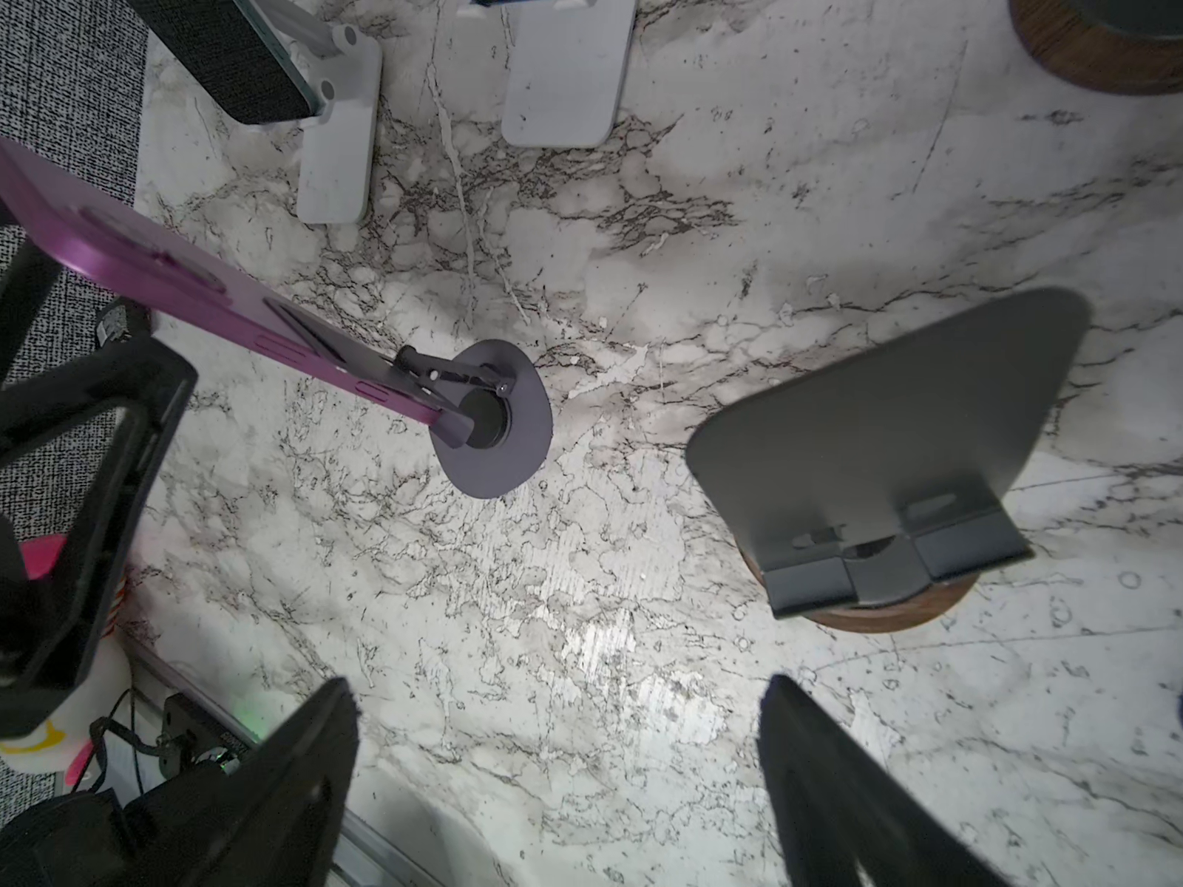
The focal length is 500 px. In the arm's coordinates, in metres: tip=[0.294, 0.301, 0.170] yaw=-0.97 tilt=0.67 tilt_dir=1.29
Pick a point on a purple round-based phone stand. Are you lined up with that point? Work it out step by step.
Purple round-based phone stand: at (503, 437)
Going straight down, the gripper lands at: (708, 557)
Gap right in the image ≈ -0.114 m
Gap up in the image ≈ 0.053 m
Image right, in the arm's axes = (cos(yaw), sin(yaw)) = (cos(-0.97), sin(-0.97)) = (0.565, -0.825)
Image up, in the arm's axes = (-sin(yaw), cos(yaw)) = (0.825, 0.565)
Move = gap right · image right + gap up · image up = -0.114 · (0.565, -0.825) + 0.053 · (0.825, 0.565) = (-0.021, 0.124) m
Target = tip + move = (0.294, 0.301) + (-0.021, 0.124) = (0.273, 0.425) m
Distance to move = √((-0.021)² + 0.124²) = 0.126 m
Lined up (within 0.02 m)? 0.126 ≥ 0.02, so no
